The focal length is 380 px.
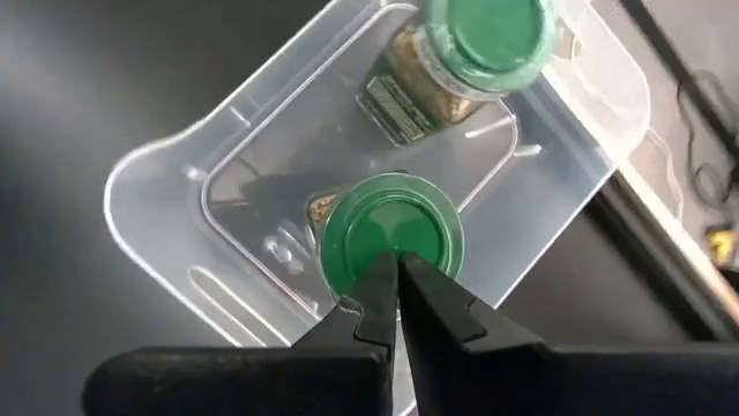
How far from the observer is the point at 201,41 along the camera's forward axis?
0.203 m

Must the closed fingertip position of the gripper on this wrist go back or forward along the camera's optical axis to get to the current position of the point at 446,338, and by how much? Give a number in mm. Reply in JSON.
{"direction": "back", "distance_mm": 46}

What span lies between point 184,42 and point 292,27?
5.9cm

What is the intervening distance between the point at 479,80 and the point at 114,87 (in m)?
0.187

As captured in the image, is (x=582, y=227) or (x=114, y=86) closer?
(x=114, y=86)

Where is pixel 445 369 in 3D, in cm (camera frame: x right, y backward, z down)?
(1.3, -6.5, 2.8)

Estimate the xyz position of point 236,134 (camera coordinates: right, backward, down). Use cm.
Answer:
(-7.2, -20.6, -3.9)

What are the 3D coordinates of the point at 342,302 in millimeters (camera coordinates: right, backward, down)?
(-5, -73, 19)

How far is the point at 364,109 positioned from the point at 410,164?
43mm

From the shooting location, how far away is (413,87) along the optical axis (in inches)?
5.69

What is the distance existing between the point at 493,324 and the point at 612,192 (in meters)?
0.226

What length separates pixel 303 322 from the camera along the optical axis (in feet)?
0.713

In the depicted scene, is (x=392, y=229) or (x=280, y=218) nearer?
(x=392, y=229)

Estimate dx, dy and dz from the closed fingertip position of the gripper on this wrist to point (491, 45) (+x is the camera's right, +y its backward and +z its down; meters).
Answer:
(0.027, -0.004, -0.067)

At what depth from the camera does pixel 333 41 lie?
21.5 cm

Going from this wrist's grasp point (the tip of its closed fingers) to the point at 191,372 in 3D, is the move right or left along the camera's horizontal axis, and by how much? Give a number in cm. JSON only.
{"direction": "left", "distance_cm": 2.7}

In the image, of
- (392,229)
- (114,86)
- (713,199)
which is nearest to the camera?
(392,229)

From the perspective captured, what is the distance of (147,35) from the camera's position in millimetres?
198

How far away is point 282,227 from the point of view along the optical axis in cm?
21.2

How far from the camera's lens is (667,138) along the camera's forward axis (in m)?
1.305

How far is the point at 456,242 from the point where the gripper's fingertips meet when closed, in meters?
0.019

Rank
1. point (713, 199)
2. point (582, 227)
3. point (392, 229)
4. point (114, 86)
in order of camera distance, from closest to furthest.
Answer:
point (392, 229) → point (114, 86) → point (582, 227) → point (713, 199)

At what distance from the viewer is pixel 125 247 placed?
19.5 cm

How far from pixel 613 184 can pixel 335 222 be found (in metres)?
0.217

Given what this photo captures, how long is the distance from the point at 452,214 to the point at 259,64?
0.498 ft

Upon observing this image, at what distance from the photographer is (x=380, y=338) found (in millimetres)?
61

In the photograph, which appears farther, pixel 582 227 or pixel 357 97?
pixel 582 227
